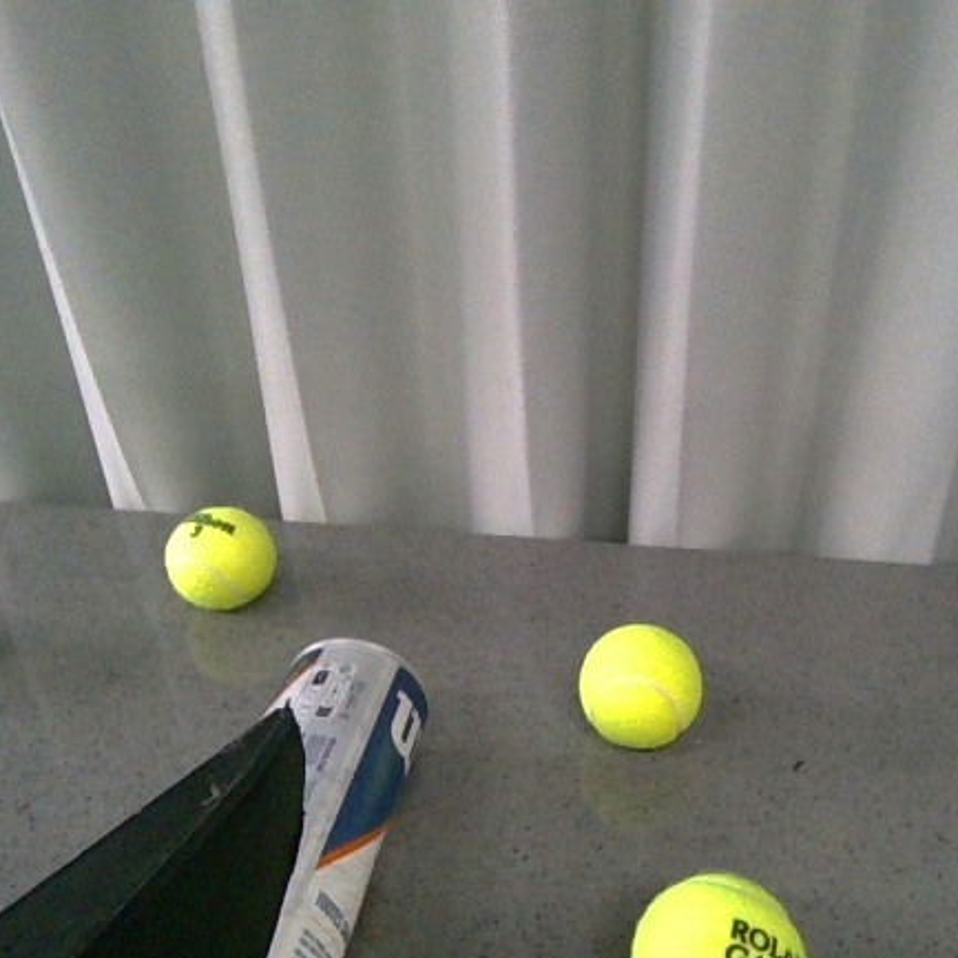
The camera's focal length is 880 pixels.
### What depth would a depth sensor at the camera report for the can? Use a full sentence.
The z-distance from the camera to the can is 41.1 cm.

### What distance separates the can at (355, 698) from the yellow-green ball at (640, 675)? Use a full sentence.
Measured in 3D, the distance from the can at (355, 698) to the yellow-green ball at (640, 675) is 14.3 cm.

### How far from the camera would you say the yellow-green ball at (640, 675) is? Use a full sentence.
Looking through the camera, the yellow-green ball at (640, 675) is about 45.6 cm away.

### Would the yellow-green ball at (640, 675) go between two walls 10 cm apart? Return a boolean.
true

